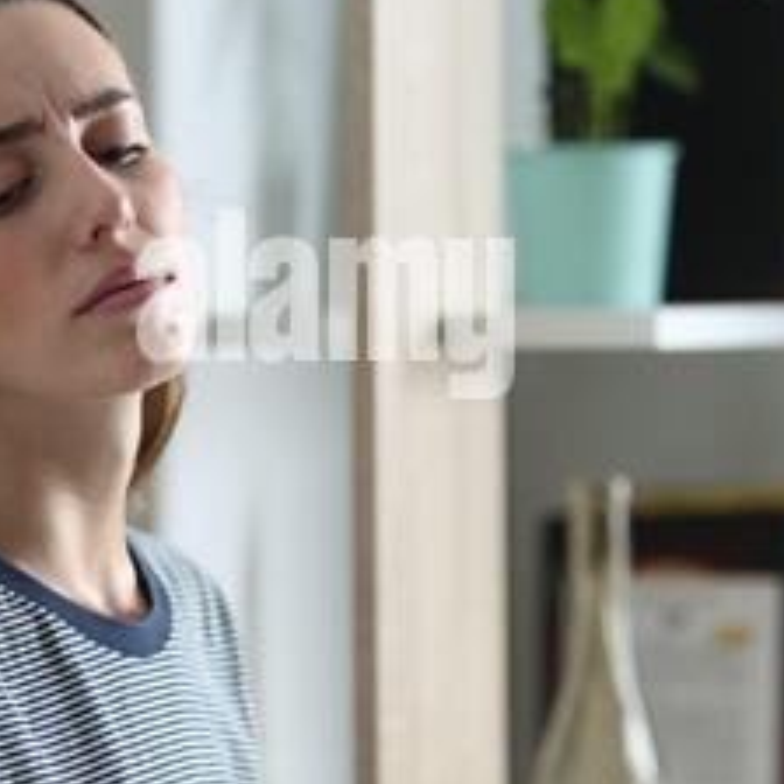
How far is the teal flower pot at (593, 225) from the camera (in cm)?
262.1
